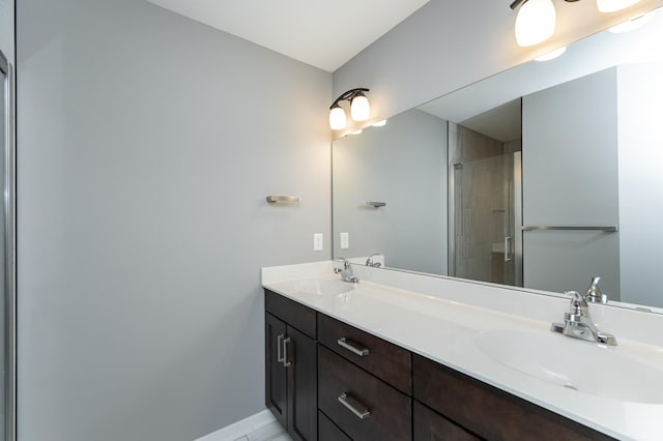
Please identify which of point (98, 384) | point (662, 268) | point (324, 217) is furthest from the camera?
point (324, 217)

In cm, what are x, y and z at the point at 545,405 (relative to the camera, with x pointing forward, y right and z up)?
(59, 46, -40)

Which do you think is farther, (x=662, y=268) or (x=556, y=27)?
(x=556, y=27)

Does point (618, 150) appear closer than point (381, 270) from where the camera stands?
Yes

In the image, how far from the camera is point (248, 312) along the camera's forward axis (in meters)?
1.75

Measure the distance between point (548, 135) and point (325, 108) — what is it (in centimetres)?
148

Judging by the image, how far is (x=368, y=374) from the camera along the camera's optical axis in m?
1.03

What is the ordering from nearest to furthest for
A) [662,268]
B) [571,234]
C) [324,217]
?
[662,268] → [571,234] → [324,217]

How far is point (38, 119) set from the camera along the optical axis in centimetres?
120

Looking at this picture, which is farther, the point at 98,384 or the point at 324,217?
the point at 324,217

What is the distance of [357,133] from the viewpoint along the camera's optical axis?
6.46 feet

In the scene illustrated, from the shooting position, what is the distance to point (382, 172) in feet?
6.08

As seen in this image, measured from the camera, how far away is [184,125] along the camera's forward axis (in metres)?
1.54

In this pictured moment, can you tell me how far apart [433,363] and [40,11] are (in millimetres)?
2118

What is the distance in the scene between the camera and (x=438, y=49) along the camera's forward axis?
1431 mm

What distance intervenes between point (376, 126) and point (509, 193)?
3.14ft

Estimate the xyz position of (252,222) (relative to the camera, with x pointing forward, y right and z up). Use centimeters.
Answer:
(176, -51, -1)

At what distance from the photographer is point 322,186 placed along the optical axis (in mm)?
2090

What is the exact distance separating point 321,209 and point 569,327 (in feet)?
5.00

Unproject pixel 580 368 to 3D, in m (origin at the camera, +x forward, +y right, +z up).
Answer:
(0.85, 0.77, -0.46)

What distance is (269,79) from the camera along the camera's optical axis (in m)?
1.84

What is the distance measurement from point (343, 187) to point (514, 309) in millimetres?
1313

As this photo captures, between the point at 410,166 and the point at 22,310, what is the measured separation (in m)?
2.01
